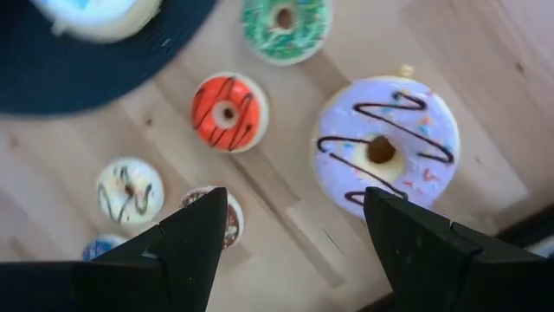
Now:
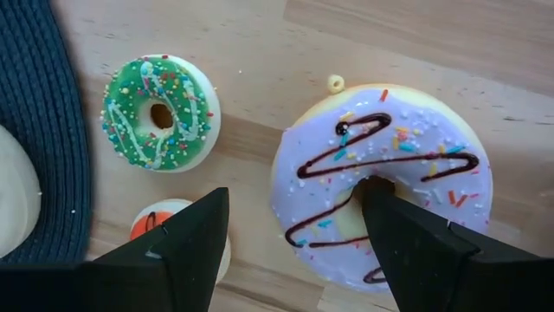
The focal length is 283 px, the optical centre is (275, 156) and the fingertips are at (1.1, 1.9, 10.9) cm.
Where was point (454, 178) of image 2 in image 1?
[434, 162]
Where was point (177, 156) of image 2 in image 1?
[281, 50]
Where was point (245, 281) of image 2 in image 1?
[253, 167]
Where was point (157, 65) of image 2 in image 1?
out of view
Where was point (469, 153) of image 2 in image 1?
[452, 154]
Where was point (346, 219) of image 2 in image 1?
[361, 152]
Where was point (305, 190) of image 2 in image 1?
[352, 118]
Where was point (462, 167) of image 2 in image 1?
[443, 159]
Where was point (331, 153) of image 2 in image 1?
[383, 106]
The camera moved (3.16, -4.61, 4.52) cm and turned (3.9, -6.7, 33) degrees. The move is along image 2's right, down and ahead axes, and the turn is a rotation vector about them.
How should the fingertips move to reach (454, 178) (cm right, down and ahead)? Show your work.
In image 1: (434, 162)
Lens distortion: small
With the camera's turn undone = (434, 162) rotated by (-3.9, 6.7, -33) degrees = (459, 78)
Disparity in y = 78 − 178 = -100 px
Pixels from centre = 78 − 156 = -78 px
Depth = (focal length × move down − pixels from centre × move ahead) / disparity = (283 × (-4.61) − (-78) × 4.52) / (-100) = (-1304.63 − (-352.56)) / (-100) = -952.07 / (-100) = 9.5 cm
Right of the camera = (x − centre x) × depth / focal length = (454 − 275) × 9.5 / 283 = 6.0 cm
Down from the camera = (y − centre y) × depth / focal length = (178 − 156) × 9.5 / 283 = 0.7 cm
Offset = (right, down, depth) − fingertips = (6.0, 0.7, 9.5) − (1.1, 1.9, 10.9) = (4.9, -1.2, -1.4) cm
Between the fingers? maybe
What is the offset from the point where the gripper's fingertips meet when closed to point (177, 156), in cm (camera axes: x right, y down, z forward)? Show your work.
In image 1: (281, 50)
Lens distortion: small
With the camera's turn undone = (281, 50) rotated by (-3.9, 6.7, -33) degrees = (260, 75)
Disparity in x = 260 − 177 = 83 px
Pixels from centre = 260 − 275 = -15 px
Depth = (focal length × move right − pixels from centre × move ahead) / disparity = (283 × 3.16 − (-15) × 4.52) / 83 = (894.28 − (-67.8)) / 83 = 962.08 / 83 = 11.6 cm
Right of the camera = (x − centre x) × depth / focal length = (177 − 275) × 11.6 / 283 = -4.0 cm
Down from the camera = (y − centre y) × depth / focal length = (156 − 156) × 11.6 / 283 = 0.0 cm
Offset = (right, down, depth) − fingertips = (-4.0, 0.0, 11.6) − (1.1, 1.9, 10.9) = (-5.1, -1.9, 0.7) cm
Between the fingers? no
